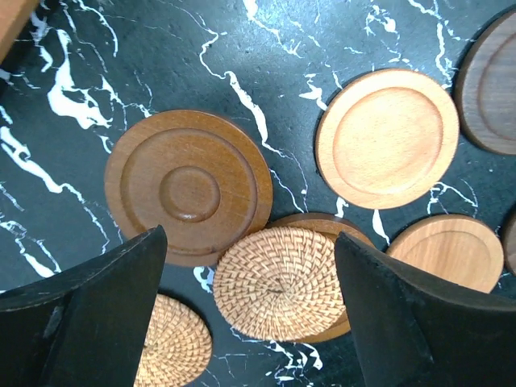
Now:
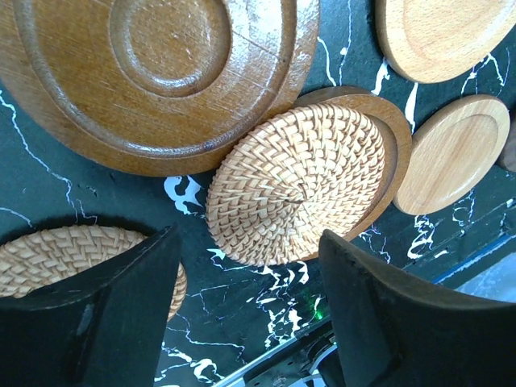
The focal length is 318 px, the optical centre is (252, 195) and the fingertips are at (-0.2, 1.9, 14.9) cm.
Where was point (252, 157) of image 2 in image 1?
[237, 259]
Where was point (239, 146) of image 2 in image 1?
[227, 251]
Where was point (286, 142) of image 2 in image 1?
[259, 250]
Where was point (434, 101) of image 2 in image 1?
[401, 220]
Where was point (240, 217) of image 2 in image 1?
[236, 297]
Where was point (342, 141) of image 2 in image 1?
[303, 250]
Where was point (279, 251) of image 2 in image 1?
[273, 329]
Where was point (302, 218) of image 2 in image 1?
[285, 304]
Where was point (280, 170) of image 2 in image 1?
[258, 268]
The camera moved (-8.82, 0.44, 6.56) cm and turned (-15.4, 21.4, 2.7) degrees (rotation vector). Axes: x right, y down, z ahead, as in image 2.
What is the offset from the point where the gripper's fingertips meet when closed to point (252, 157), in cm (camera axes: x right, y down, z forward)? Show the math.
Same point in image 1: (237, 259)
Lens distortion: small
With the camera's turn undone = (237, 259) rotated by (15.4, -21.4, -2.7) degrees = (112, 177)
Parallax in x = 112 - 252 = -140 px
Pixels from centre = 112 - 252 = -140 px
Depth = (focal length × move right - pixels from centre × move ahead) / parallax = (318 × (-8.82) - (-140) × 6.56) / (-140) = (-2804.76 - (-918.4)) / (-140) = -1886.36 / (-140) = 13.5 cm
Right of the camera = (x - centre x) × depth / focal length = (252 - 252) × 13.5 / 318 = 0.0 cm
Down from the camera = (y - centre y) × depth / focal length = (157 - 195) × 13.5 / 318 = -1.6 cm
Offset = (right, down, depth) - fingertips = (0.0, -1.6, 13.5) - (-0.2, 1.9, 14.9) = (0.2, -3.5, -1.4) cm
Between the fingers? no
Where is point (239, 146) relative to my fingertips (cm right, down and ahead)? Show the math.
Same point in image 1: (227, 251)
Lens distortion: small
With the camera's turn undone = (227, 251) rotated by (15.4, -21.4, -2.7) degrees = (99, 169)
Parallax in x = 99 - 239 = -140 px
Pixels from centre = 99 - 252 = -153 px
Depth = (focal length × move right - pixels from centre × move ahead) / parallax = (318 × (-8.82) - (-153) × 6.56) / (-140) = (-2804.76 - (-1003.68)) / (-140) = -1801.08 / (-140) = 12.9 cm
Right of the camera = (x - centre x) × depth / focal length = (239 - 252) × 12.9 / 318 = -0.5 cm
Down from the camera = (y - centre y) × depth / focal length = (146 - 195) × 12.9 / 318 = -2.0 cm
Offset = (right, down, depth) - fingertips = (-0.5, -2.0, 12.9) - (-0.2, 1.9, 14.9) = (-0.3, -3.9, -2.0) cm
Between the fingers? no
